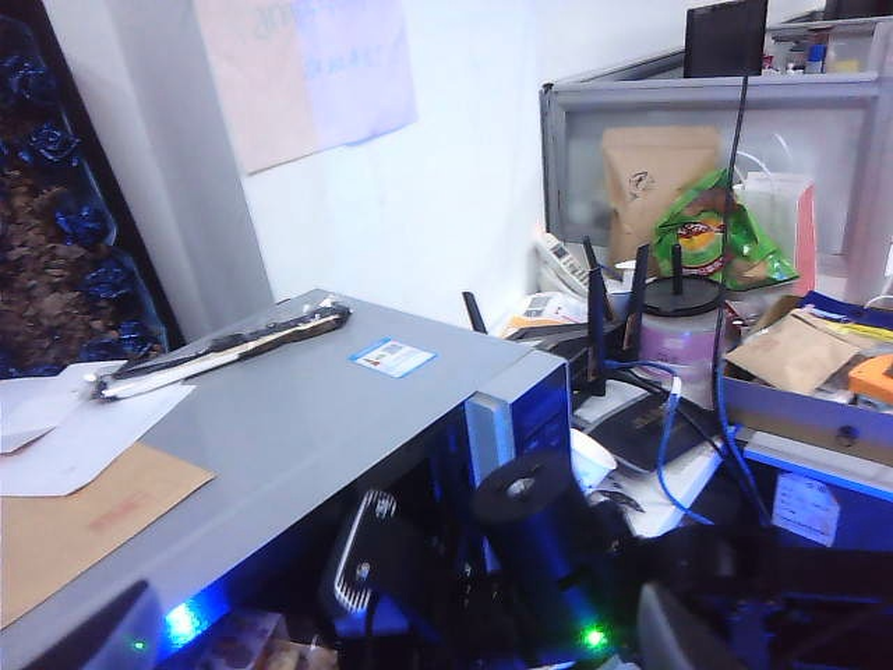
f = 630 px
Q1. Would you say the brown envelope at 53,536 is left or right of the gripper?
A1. left

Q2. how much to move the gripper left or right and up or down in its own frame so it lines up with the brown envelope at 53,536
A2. left by 22.7 cm, down by 20.1 cm

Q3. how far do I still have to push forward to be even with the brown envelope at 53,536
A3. 20.0 cm

